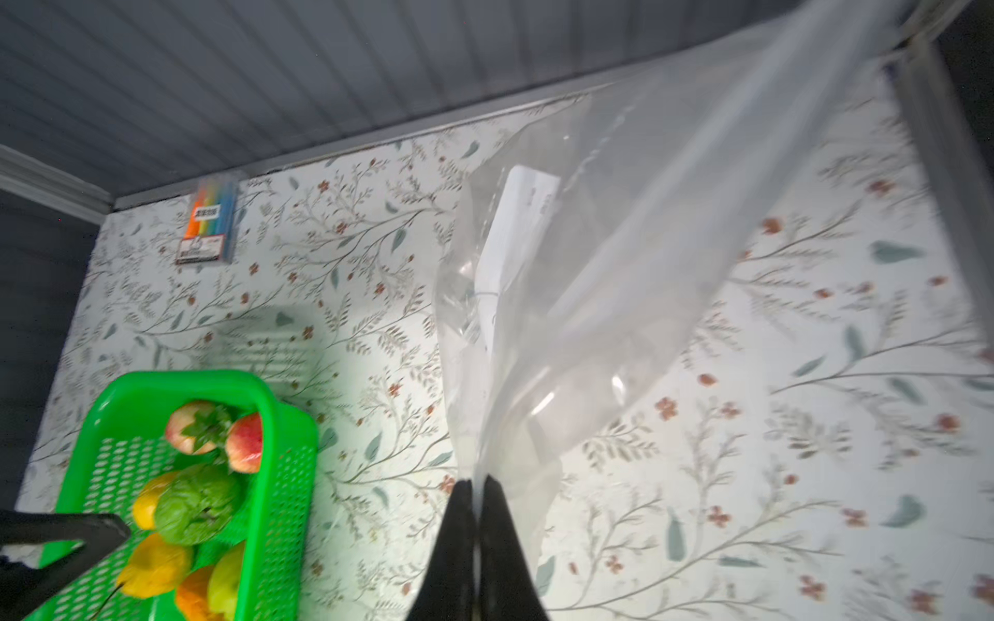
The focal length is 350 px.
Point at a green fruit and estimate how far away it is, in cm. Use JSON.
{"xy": [202, 499], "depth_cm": 34.9}
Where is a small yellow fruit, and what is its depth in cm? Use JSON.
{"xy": [146, 501], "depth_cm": 37.4}
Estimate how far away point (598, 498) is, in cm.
29.4
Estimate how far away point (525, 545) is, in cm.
29.4
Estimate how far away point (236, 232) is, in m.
0.518
